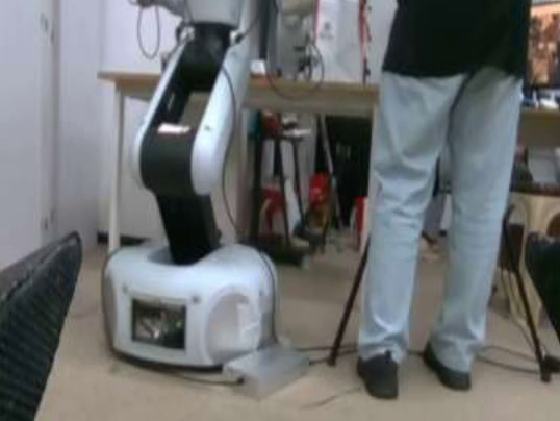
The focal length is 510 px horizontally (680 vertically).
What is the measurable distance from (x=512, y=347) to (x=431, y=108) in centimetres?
82.8

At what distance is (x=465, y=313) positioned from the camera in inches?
58.27

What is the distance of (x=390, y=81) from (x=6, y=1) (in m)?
1.722

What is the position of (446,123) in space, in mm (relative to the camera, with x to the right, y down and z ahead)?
(473, -185, 1468)

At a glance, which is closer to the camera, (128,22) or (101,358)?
(101,358)

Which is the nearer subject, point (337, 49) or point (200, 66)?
point (200, 66)

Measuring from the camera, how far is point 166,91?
5.122 ft

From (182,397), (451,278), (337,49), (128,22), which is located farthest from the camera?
(128,22)

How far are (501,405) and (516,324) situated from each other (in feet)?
2.606

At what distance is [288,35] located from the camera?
162.7cm

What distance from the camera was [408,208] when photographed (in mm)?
1459

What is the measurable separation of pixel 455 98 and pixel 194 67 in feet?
2.669

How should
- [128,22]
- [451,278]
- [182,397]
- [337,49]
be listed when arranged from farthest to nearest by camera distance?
[128,22]
[337,49]
[451,278]
[182,397]

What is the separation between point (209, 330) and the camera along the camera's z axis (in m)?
1.393

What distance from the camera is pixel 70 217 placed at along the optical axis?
2544 millimetres

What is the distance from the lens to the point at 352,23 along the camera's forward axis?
219.5 centimetres

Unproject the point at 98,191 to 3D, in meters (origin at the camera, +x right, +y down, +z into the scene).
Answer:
(-1.005, -0.079, 2.768)

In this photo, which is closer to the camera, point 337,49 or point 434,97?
point 434,97

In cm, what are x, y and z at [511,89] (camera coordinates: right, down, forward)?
(65.1, -25.5, 145.2)

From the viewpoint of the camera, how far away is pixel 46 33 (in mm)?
2235

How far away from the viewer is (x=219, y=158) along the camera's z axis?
4.704 ft

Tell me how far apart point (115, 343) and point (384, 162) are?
88.2 cm

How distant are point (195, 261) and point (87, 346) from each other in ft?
1.252
